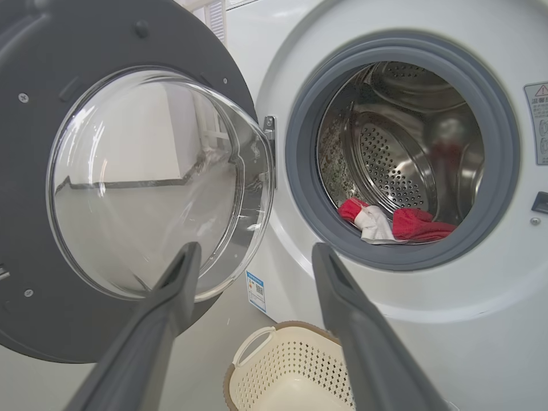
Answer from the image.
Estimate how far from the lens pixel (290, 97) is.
47.3 centimeters.
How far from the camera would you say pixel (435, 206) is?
Depth: 72.9 centimeters.
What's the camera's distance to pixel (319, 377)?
57.1 centimeters, roughly.
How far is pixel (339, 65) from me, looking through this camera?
It's roughly 39.4 centimeters from the lens.
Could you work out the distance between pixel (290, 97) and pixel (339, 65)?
Roughly 10.3 centimeters in a straight line.
